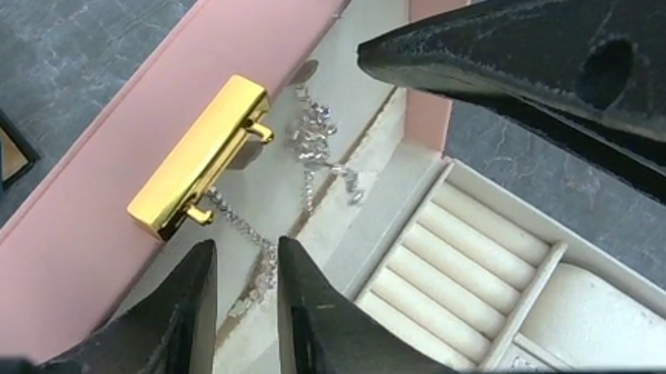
- Using clock directions with 12 straight ahead, is the gold clasp nearer 3 o'clock or 9 o'clock for someone behind the camera facing the same way?
[a] 9 o'clock [b] 3 o'clock
- [a]
- Would a person facing the camera need to reach to their right to get the gold clasp?
[a] yes [b] no
- [a]
